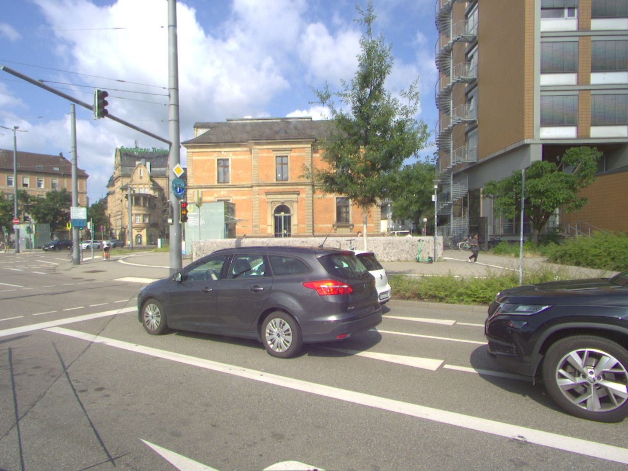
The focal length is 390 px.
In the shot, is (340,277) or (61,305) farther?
(61,305)

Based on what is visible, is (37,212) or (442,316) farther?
(37,212)

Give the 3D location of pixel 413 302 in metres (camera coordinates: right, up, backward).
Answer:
(2.47, -1.59, -9.66)

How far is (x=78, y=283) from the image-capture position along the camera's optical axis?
1487 cm

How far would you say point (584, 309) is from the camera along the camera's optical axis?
3.43 metres

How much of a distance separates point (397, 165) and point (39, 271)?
19995 mm

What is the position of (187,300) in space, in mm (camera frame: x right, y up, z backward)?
(-2033, -1002, -6059)

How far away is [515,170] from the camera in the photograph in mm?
26684

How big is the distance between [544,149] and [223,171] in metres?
31.9

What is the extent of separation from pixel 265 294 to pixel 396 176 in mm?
6022

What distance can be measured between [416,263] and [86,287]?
15.0 metres

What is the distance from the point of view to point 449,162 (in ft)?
140

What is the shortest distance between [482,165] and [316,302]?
114ft

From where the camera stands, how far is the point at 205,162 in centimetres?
3975

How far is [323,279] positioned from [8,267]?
83.9ft

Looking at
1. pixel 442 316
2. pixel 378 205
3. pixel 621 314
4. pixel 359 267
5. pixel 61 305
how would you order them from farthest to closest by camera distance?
pixel 378 205 → pixel 61 305 → pixel 442 316 → pixel 359 267 → pixel 621 314

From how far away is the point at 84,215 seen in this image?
25.7 m

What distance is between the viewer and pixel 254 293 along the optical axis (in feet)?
17.7

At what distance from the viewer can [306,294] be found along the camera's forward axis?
500 cm

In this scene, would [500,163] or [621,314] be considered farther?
[500,163]

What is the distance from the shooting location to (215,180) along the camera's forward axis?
3976 centimetres

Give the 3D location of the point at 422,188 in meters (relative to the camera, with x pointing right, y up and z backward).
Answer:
(2.78, 1.16, -10.11)

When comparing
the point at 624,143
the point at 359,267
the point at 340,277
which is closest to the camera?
the point at 340,277
